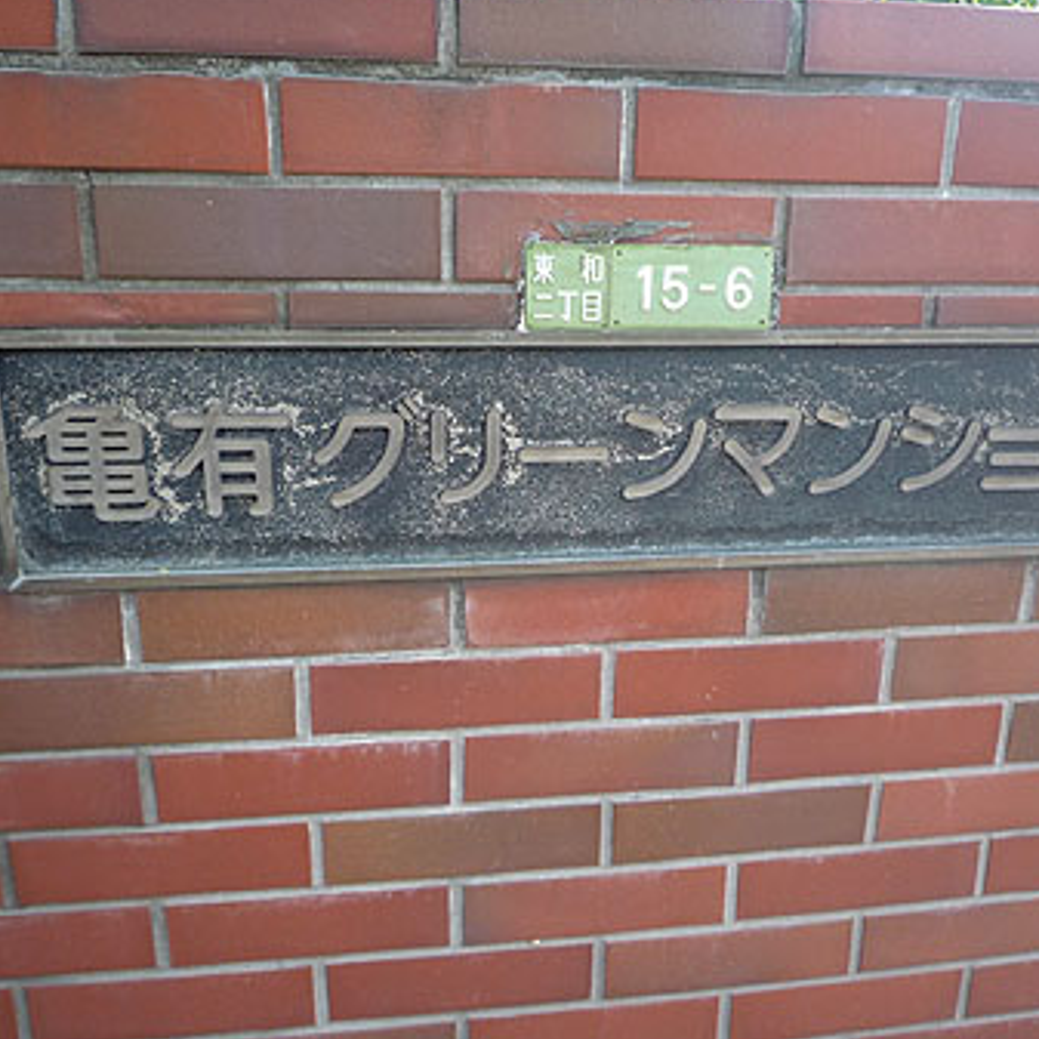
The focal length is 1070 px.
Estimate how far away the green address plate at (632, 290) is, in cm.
76.6
